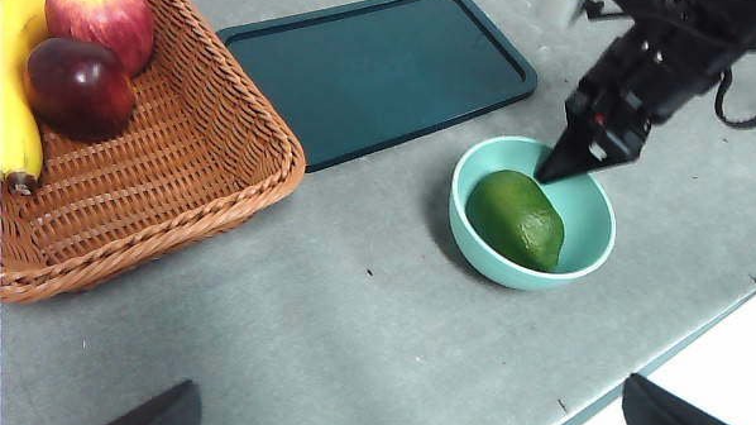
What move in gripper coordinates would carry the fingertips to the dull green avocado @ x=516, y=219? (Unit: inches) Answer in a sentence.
In the gripper's own frame, the offset from the fingertips to the dull green avocado @ x=516, y=219 is 2.8 in right, 1.8 in down and 11.0 in forward.
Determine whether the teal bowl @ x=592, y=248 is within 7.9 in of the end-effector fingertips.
No.
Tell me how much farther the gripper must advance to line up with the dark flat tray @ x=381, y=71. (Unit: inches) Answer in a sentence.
Counting only the direction the gripper points, the dark flat tray @ x=381, y=71 is ahead of the jaw tips by 17.2 in.
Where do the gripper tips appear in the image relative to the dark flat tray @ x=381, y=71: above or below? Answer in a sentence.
The gripper tips appear below the dark flat tray @ x=381, y=71 in the image.
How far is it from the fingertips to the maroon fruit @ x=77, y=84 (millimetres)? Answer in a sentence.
From the fingertips, the distance to the maroon fruit @ x=77, y=84 comes to 348 mm.
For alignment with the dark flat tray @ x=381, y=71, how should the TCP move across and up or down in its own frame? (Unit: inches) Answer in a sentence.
To center the dark flat tray @ x=381, y=71 on the tool axis, the gripper moves 1.2 in left and 1.8 in up.
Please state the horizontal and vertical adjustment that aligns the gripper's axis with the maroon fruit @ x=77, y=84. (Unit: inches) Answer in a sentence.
Aligning the claw with the maroon fruit @ x=77, y=84 in the gripper's own frame takes 8.4 in left and 1.8 in up.
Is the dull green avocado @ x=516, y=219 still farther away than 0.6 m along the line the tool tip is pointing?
No.
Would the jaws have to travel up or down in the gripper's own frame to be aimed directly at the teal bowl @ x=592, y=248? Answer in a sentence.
To aim directly at the teal bowl @ x=592, y=248, the end effector must shift, in its own frame, down.
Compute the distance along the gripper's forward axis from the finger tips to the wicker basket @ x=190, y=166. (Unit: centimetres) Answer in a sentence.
Measured along the approach axis, the fingertips are short of the wicker basket @ x=190, y=166 by 30.4 cm.
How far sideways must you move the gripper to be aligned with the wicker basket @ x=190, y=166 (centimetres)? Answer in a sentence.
Measured sideways from the fingers, the position of the wicker basket @ x=190, y=166 is 16.1 cm left.
